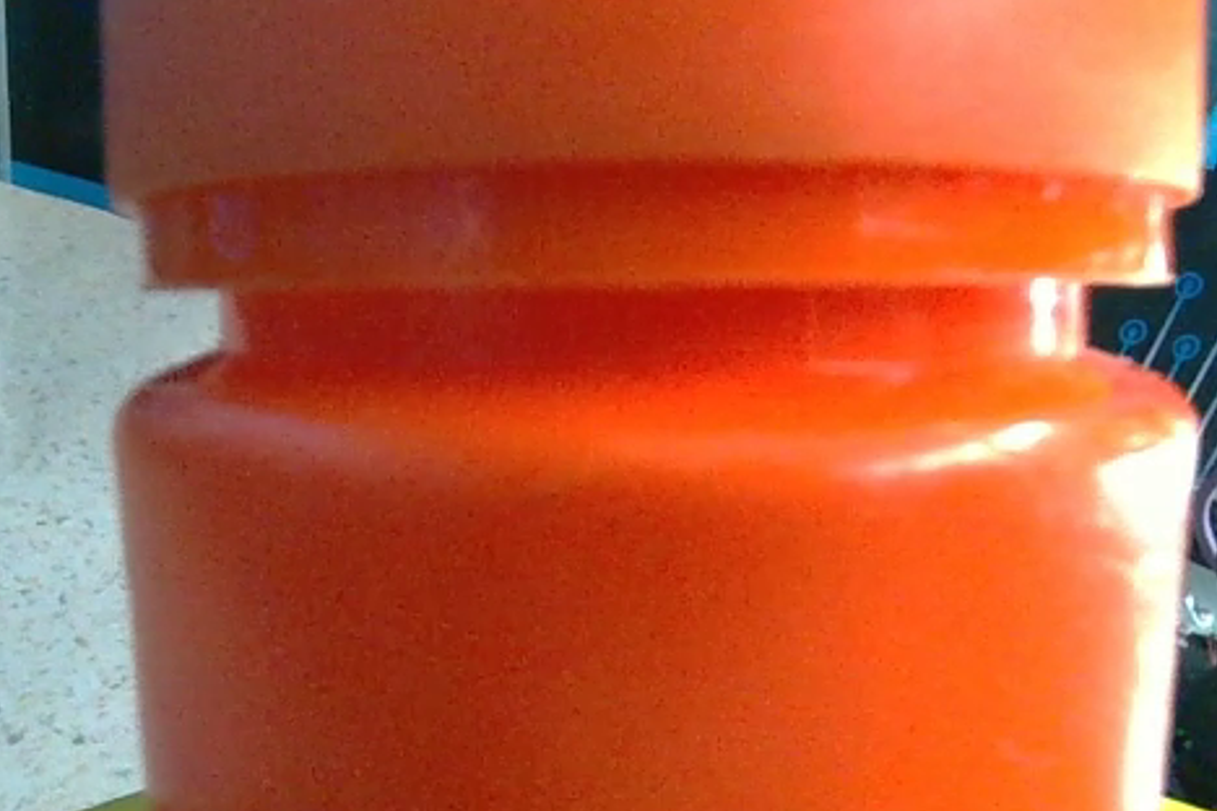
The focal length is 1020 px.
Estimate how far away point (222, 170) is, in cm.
4.7
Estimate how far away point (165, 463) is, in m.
0.049
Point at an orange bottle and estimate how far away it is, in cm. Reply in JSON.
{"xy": [654, 521], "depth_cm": 4.2}
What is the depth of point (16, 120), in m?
0.689
